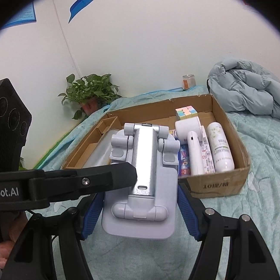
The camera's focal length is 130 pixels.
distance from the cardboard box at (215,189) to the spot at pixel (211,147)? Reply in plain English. Straight-line distance, the cardboard box at (215,189) to the spot at pixel (211,147): 107 millimeters.
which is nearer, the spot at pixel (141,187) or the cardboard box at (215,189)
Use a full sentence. Between the spot at pixel (141,187) and the cardboard box at (215,189), the lens is nearest to the spot at pixel (141,187).
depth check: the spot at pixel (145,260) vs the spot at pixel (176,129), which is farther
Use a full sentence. Given the spot at pixel (145,260) and the spot at pixel (176,129), the farther one from the lens is the spot at pixel (176,129).
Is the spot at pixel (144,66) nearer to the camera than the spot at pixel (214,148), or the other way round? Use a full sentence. Of the two, the spot at pixel (214,148) and the spot at pixel (144,66), the one nearest the camera is the spot at pixel (214,148).
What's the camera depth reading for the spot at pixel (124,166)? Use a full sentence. Relative to the camera, the spot at pixel (124,166) sits at a depth of 91 millimeters.
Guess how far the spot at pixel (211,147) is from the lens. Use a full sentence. The distance between the lens and the spot at pixel (211,147) is 266 millimeters.
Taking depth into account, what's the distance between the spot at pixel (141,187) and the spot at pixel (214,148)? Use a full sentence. The actual distance between the spot at pixel (141,187) and the spot at pixel (214,148) is close to 221 millimeters.
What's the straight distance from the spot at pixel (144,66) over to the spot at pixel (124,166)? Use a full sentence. The direct distance between the spot at pixel (144,66) and the spot at pixel (124,166) works out to 974 millimeters.
